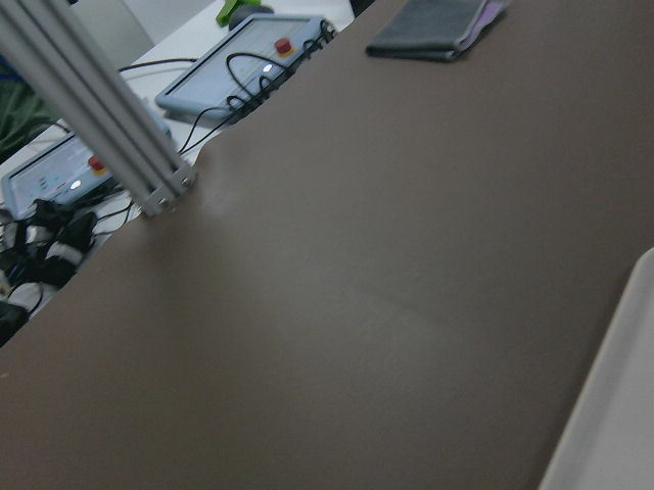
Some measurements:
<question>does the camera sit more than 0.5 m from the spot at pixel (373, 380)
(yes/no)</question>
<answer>no</answer>
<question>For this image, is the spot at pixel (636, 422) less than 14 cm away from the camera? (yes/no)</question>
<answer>no</answer>
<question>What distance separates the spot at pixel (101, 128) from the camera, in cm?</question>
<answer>Around 42.2 cm.</answer>
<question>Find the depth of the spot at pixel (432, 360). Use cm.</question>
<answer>Maybe 28.8 cm.</answer>
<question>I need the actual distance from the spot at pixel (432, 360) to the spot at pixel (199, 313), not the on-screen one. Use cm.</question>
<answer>Looks like 19.1 cm.</answer>
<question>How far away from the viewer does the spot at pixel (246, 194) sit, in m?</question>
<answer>The depth is 0.452 m.</answer>
